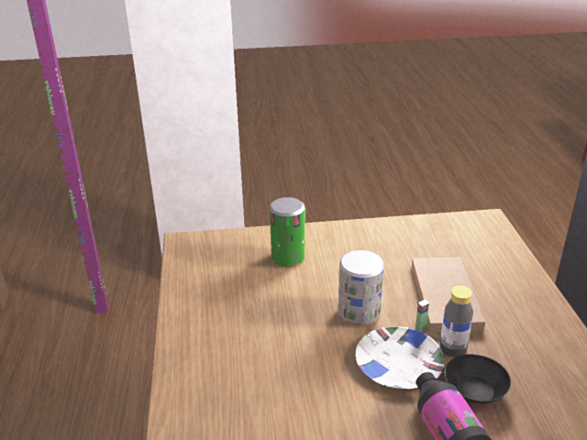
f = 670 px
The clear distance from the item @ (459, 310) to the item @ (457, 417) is 8.8 cm.
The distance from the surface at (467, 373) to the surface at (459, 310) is 10.0 cm.
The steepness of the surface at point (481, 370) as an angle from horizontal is 47 degrees.
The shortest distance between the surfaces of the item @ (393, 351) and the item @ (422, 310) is 0.8 cm.
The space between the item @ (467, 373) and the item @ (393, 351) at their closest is 1.1 cm.
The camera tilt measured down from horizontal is 32 degrees.
